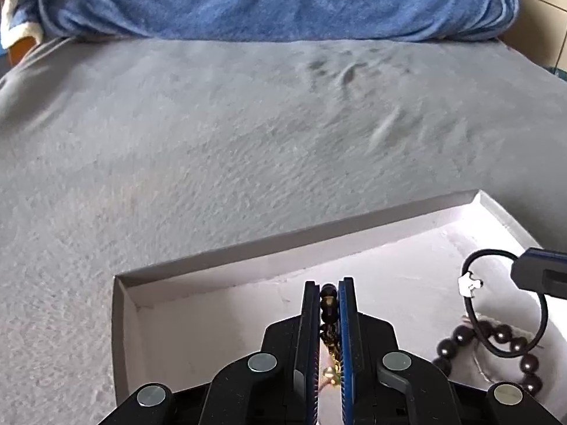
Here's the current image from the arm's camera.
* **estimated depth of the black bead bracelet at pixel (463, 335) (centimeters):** 21
